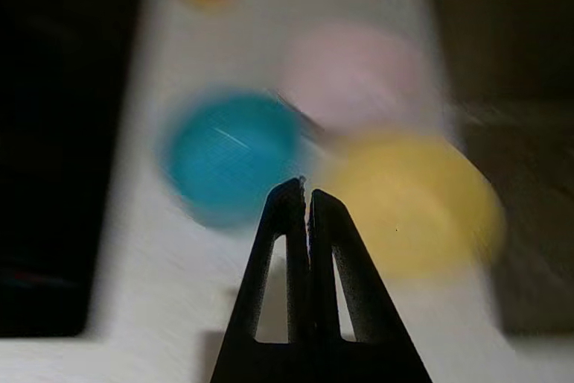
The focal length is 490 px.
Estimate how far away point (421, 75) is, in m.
0.455
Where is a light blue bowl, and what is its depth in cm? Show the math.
Pixel: (234, 144)
Endpoints: (186, 205), (279, 100)
Span in pixels = √((279 - 186)² + (205 - 100)²) = 140 px
True span ≈ 11.0 cm
Distance from the camera = focal length · true span / span in pixels = 490 · 11.0 / 140 = 38.5 cm
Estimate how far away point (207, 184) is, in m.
0.381
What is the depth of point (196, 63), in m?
0.475
